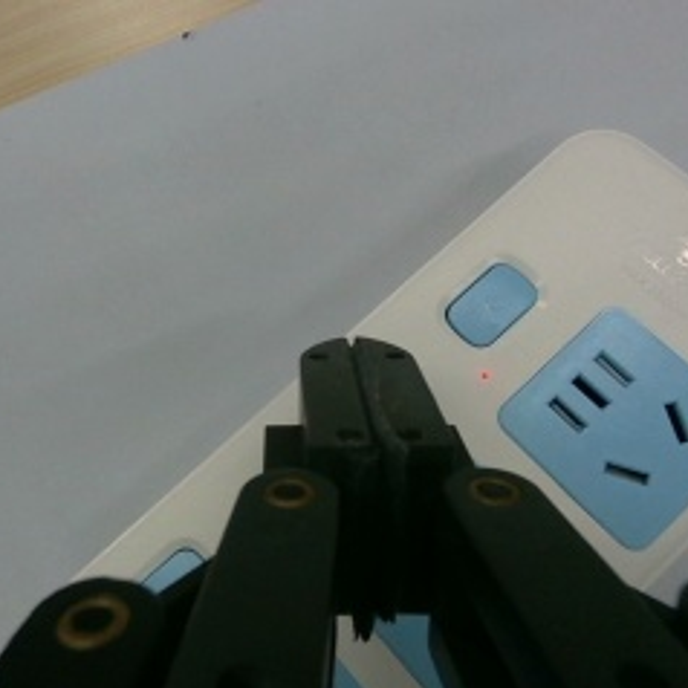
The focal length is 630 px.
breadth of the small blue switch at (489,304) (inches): 0.5
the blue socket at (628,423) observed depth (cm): 11.5
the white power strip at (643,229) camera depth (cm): 12.7
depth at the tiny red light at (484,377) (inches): 4.8
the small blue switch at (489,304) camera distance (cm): 12.6
